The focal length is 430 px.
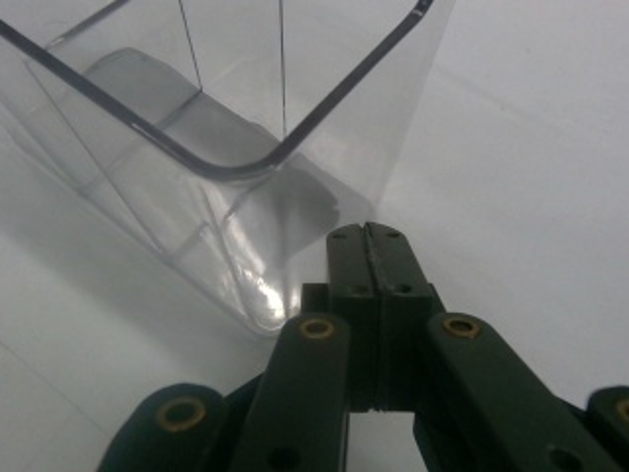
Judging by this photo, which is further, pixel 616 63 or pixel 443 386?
pixel 616 63

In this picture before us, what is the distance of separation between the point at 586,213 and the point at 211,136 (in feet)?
0.466

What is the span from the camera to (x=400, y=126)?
6.52 inches

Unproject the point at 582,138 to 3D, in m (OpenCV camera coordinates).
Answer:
(0.108, -0.039, 0.168)

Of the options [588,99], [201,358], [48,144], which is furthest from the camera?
[588,99]

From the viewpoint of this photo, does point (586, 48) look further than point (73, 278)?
Yes

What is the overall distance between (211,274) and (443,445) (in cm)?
7.8

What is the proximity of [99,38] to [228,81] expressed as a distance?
0.060m

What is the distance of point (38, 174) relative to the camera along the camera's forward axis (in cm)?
15.0

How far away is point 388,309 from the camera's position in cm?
7.6

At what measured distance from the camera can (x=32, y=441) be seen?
11.4 cm

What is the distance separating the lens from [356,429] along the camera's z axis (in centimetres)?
11.7

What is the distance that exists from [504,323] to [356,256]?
0.069 meters

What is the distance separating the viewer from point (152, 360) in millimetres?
125

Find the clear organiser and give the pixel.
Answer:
[203, 118]

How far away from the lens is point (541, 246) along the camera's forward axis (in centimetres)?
14.6

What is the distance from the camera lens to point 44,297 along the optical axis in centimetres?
13.2

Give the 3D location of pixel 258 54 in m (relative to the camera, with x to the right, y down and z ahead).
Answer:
(-0.024, -0.077, 0.181)
